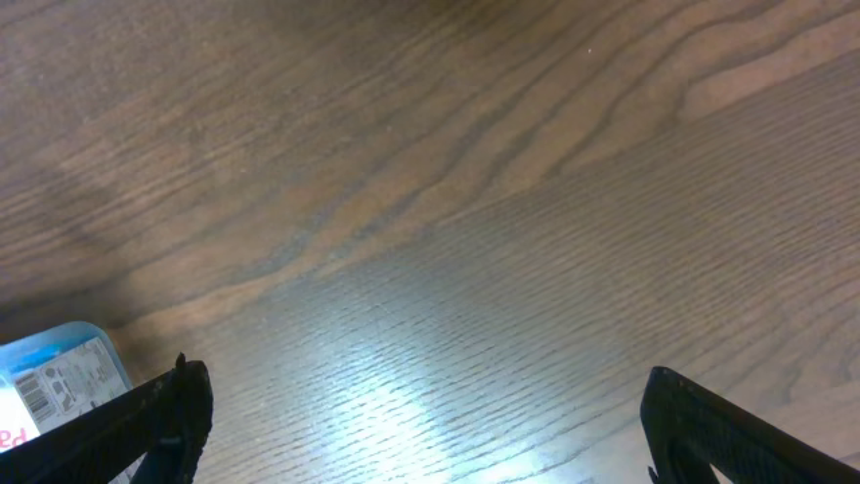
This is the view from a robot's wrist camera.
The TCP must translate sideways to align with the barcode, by 0.19 m left.
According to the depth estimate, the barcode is 0.21 m from the camera.
